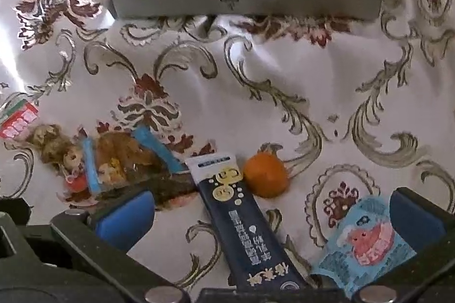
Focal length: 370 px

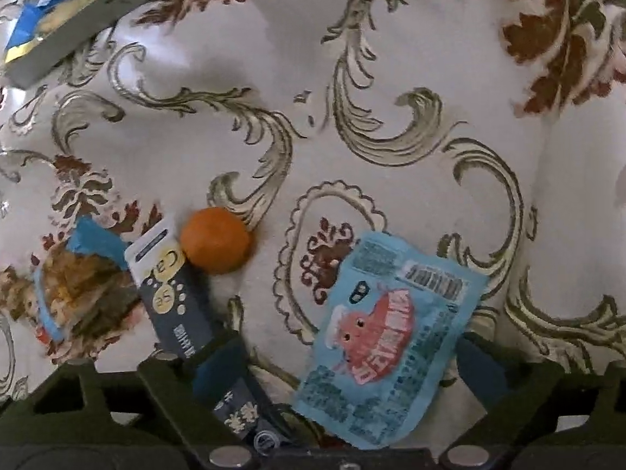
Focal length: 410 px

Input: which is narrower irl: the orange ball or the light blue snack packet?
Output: the orange ball
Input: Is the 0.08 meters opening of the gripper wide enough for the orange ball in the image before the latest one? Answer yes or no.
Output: yes
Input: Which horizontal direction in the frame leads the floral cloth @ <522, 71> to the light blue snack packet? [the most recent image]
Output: left
